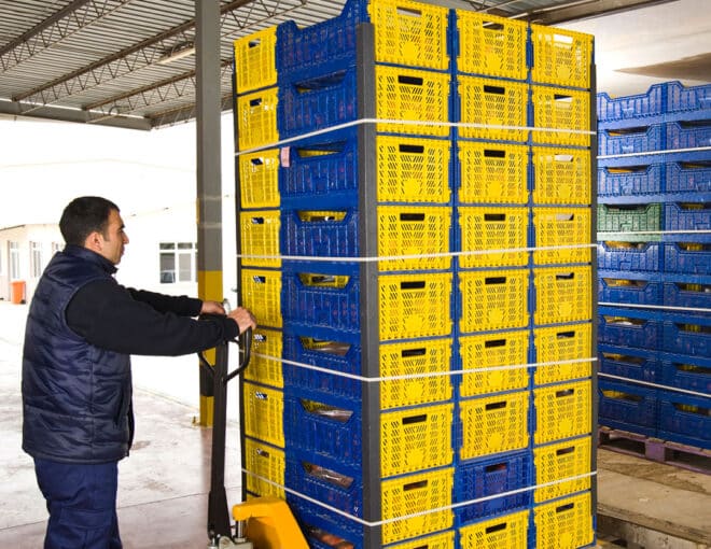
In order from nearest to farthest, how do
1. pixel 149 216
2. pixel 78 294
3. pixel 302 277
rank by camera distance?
1. pixel 78 294
2. pixel 302 277
3. pixel 149 216

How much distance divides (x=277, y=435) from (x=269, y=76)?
7.04 ft

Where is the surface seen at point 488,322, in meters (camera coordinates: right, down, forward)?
(0.75, 0.27, 4.83)

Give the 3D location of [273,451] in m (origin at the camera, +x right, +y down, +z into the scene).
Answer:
(-0.50, 1.08, 5.20)

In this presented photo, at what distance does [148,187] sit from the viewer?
98.5 feet

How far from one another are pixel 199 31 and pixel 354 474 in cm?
656

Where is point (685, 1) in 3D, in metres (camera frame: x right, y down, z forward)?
(4.19, -3.47, 10.81)

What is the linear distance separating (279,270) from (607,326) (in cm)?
417

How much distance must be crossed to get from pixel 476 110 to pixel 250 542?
9.05 feet

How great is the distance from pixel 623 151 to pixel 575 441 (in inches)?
139

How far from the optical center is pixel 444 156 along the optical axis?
4.59 metres

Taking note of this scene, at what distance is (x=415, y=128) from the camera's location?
176 inches

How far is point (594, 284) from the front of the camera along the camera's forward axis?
5355 mm

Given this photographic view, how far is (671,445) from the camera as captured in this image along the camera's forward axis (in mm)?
7336

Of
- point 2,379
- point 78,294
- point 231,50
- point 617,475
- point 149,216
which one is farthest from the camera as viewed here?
point 149,216

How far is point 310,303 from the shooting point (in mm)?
4773

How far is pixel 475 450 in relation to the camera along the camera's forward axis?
479cm

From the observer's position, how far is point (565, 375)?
520 cm

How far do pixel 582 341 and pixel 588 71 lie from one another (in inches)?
66.5

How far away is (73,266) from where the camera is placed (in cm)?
425

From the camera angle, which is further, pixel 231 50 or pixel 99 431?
pixel 231 50

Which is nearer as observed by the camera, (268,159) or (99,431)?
(99,431)

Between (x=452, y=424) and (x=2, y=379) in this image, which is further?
(x=2, y=379)
